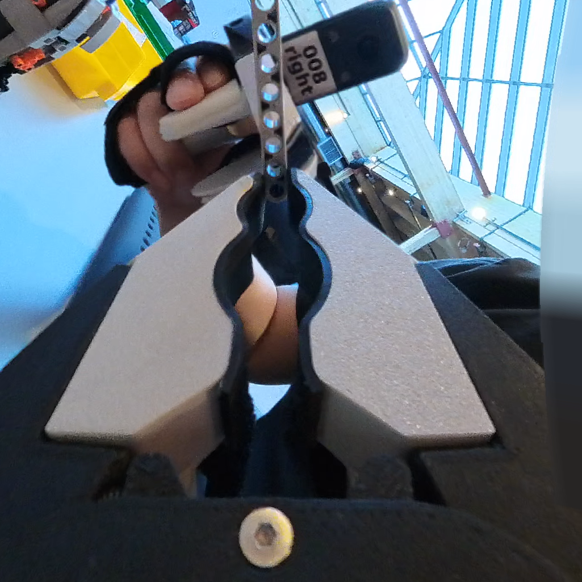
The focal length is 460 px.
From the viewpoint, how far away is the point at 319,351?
79mm

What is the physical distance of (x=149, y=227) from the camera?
0.47 metres

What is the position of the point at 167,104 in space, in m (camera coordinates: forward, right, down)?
(0.206, -0.060, -0.091)

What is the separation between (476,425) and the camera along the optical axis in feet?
0.23

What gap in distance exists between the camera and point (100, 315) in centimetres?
8.5

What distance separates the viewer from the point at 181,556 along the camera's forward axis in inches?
2.12

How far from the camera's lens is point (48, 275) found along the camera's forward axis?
0.29m

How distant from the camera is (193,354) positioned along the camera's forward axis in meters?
0.08

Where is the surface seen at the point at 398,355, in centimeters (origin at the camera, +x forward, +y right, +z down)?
(7.9, 1.7, 0.9)

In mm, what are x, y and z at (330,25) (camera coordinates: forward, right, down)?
(253, 24, -162)

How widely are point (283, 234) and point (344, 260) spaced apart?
32.7 cm

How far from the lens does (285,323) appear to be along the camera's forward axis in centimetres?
46.5

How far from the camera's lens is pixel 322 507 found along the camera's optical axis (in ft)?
0.19
